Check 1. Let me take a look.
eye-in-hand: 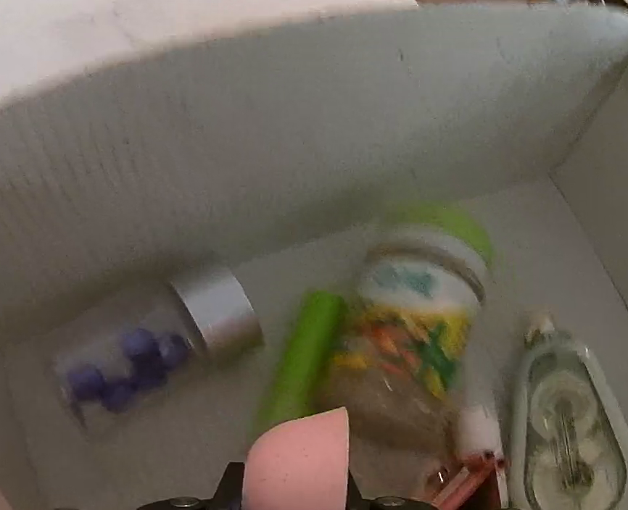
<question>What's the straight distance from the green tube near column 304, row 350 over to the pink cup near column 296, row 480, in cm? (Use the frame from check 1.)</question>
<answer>Roughly 8.0 centimeters</answer>
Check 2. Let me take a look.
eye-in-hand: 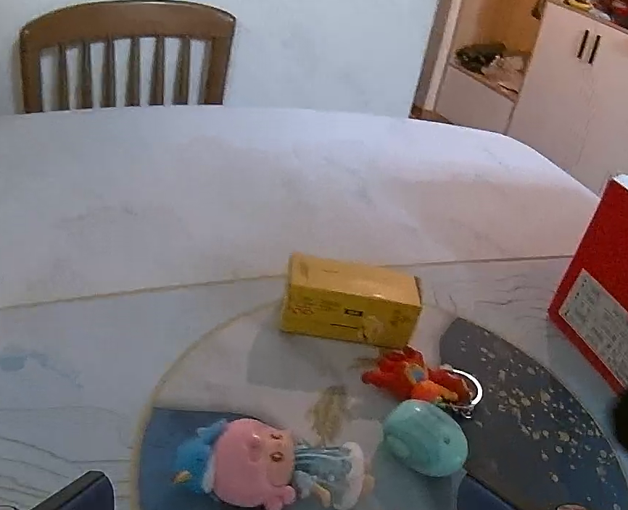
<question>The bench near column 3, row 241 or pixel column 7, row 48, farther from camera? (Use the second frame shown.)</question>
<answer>Pixel column 7, row 48</answer>
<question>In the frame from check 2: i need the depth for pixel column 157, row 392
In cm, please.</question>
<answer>Roughly 24.1 centimeters</answer>
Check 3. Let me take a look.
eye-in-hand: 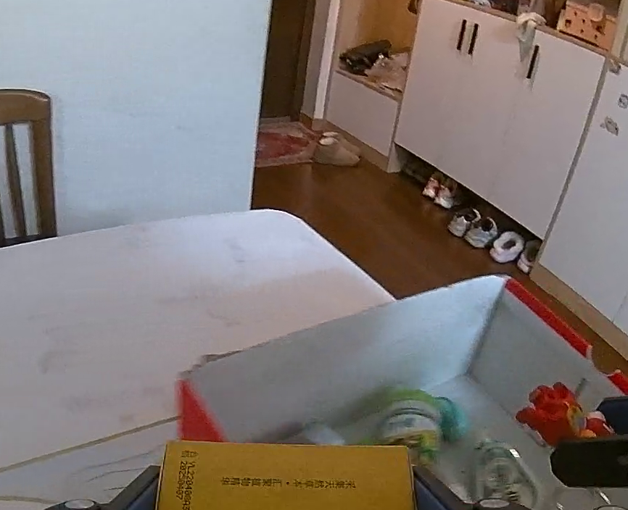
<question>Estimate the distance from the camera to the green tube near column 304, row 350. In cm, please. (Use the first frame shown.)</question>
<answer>Roughly 18.6 centimeters</answer>
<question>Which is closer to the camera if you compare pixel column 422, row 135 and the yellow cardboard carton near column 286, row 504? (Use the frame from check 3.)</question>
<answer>The yellow cardboard carton near column 286, row 504</answer>
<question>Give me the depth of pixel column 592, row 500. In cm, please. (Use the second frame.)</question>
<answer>Roughly 23.0 centimeters</answer>
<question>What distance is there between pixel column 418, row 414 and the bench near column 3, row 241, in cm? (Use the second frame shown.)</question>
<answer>Roughly 27.6 centimeters</answer>
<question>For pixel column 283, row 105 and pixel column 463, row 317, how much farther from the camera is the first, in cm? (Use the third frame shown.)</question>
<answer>Roughly 280.4 centimeters</answer>
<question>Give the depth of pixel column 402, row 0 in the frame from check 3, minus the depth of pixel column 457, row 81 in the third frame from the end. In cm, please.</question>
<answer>261.2 centimeters</answer>
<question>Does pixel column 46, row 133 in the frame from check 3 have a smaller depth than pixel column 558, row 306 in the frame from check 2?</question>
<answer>No</answer>
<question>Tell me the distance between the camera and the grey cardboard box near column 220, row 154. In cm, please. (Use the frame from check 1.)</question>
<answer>Roughly 16.1 centimeters</answer>
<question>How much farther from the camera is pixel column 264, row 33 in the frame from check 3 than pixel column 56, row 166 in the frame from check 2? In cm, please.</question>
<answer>87.7 centimeters</answer>
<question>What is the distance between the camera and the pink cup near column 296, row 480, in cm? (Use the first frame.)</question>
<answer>Roughly 10.7 centimeters</answer>
